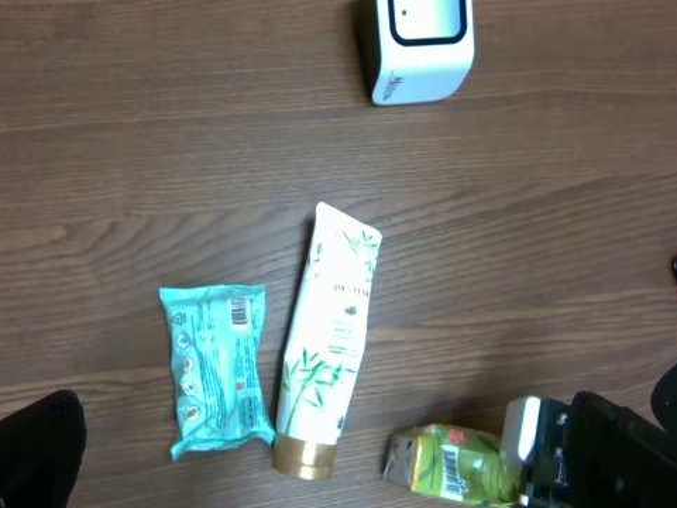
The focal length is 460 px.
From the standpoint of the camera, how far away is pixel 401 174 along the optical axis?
44.2 cm

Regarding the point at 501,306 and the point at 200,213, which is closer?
the point at 200,213

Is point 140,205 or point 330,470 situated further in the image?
point 140,205

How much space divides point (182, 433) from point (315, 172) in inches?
9.71

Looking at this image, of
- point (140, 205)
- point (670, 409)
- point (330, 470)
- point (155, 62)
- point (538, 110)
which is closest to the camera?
point (670, 409)

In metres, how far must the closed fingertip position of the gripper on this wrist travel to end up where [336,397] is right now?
0.268

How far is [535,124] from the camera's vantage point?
1.597ft

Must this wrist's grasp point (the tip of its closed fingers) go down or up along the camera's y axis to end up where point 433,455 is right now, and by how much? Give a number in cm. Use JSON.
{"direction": "down", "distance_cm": 10.6}

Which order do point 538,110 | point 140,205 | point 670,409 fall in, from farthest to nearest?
point 538,110 → point 140,205 → point 670,409

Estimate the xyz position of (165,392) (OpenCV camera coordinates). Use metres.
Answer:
(-0.139, 0.112, 0.360)

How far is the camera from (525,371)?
43.2cm

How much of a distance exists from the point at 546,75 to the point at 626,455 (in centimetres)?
51.9

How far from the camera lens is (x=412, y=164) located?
0.447 metres

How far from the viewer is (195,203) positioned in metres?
0.394

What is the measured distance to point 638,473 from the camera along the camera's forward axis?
0.066m

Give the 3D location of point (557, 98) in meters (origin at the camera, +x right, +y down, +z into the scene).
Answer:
(0.234, -0.167, 0.500)

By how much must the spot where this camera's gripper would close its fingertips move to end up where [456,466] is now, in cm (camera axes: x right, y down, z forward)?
(8.4, 10.8, 21.4)

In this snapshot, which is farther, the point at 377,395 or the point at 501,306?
the point at 501,306

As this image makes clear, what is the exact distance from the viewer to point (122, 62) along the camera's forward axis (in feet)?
1.321

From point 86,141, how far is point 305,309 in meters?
0.238

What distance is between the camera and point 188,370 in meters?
0.348

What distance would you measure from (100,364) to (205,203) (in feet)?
0.512

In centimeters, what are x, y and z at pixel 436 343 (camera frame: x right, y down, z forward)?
(8.8, 8.1, 41.8)

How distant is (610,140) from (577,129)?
0.040 metres

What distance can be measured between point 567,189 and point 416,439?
0.999 feet

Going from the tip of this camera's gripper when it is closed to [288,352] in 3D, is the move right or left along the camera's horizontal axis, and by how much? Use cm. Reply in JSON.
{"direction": "left", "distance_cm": 3.5}

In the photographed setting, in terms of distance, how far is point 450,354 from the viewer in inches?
16.49
